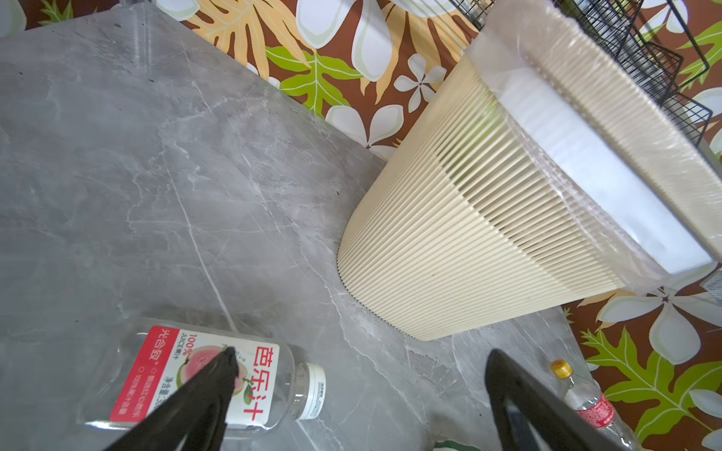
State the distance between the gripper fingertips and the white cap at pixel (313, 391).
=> 0.148 m
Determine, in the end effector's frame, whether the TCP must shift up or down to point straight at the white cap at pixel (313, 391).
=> down
